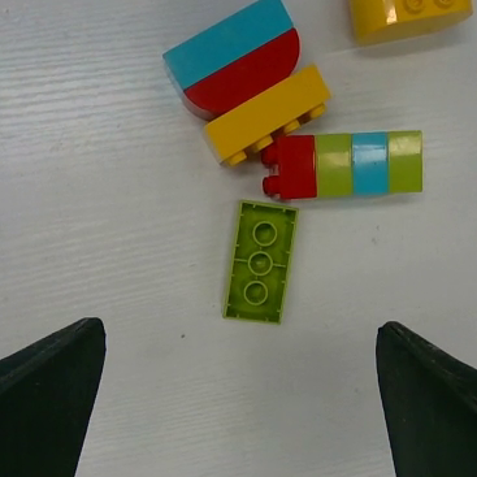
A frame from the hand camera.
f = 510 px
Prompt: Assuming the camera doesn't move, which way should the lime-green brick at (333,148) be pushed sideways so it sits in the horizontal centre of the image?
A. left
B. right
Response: A

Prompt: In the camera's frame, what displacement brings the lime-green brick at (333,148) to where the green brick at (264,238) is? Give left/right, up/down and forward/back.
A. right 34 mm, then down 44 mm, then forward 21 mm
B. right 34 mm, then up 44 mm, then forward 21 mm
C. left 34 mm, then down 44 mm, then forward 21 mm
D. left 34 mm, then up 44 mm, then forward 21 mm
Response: C

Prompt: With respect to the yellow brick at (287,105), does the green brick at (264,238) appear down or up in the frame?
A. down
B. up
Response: A

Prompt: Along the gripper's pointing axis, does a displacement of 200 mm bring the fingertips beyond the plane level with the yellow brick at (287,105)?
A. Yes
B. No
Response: A

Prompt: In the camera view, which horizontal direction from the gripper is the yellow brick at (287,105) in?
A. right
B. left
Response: A

